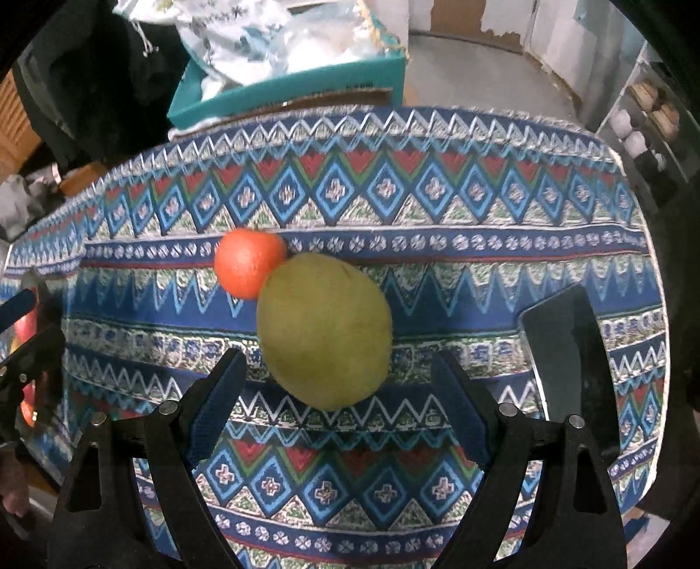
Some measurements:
**Is the distance from the camera to the large yellow-green fruit near (322,332) smaller than the distance from the camera to the smaller orange fruit near (249,262)? True or false?**
true

**The point at (411,396) vs the patterned tablecloth near (438,206): is the first one nearer the camera? True or false?**
true

**Relative to the camera, is the point at (463,381) nearer than the point at (264,473)? True or false?**
true

**What's the front-to-back distance from the point at (406,504) to the point at (189,320), relative to the camera (millimetres)?**
approximately 55 mm

**What's the depth to the point at (289,145) (millimetres)?**
approximately 191 mm

**distance from the smaller orange fruit near (249,262) to the large yellow-green fruit near (322,332) (millimetres)?**
approximately 64 mm

**Give me the direct distance from the point at (189,320) to the patterned tablecloth near (438,206). Give it in millimetres.**
approximately 201 mm

